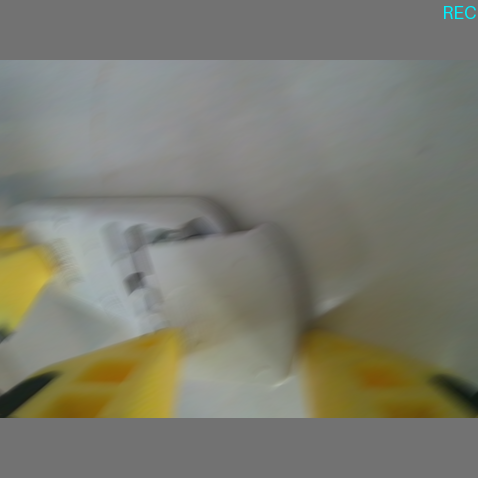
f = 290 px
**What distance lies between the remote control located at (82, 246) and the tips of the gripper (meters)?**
0.075 m

